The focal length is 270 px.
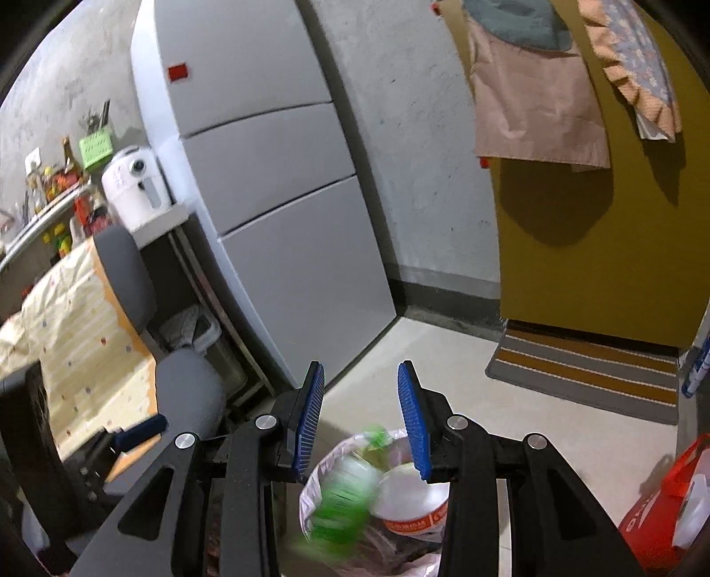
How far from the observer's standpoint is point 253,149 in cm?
57.3

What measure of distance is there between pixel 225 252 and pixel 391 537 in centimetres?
69.3

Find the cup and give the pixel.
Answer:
(412, 501)

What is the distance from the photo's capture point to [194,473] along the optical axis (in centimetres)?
5.4

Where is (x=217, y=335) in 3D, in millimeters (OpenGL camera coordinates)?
(-438, -102, -771)

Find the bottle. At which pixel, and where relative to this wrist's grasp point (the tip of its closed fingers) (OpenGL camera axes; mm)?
(350,492), offset (-11, -211, -165)

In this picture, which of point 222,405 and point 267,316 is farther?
point 267,316

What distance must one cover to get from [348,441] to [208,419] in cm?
23.2

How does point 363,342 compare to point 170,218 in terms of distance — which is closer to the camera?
point 170,218

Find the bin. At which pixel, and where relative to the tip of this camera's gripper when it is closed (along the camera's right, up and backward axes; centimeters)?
(310, 501), offset (-7.4, -27.1, -20.7)

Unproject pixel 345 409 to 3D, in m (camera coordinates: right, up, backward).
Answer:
(-0.040, -0.339, -0.825)

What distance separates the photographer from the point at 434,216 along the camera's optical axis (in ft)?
2.781

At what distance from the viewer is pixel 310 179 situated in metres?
0.717

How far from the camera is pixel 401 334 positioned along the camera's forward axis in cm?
105.3

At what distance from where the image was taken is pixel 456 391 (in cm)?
75.6

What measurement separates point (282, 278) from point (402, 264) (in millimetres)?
524

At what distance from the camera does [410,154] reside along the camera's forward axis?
0.764m

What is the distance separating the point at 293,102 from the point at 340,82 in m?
0.263

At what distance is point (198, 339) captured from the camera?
2.393 feet

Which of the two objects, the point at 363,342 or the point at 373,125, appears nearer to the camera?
the point at 373,125
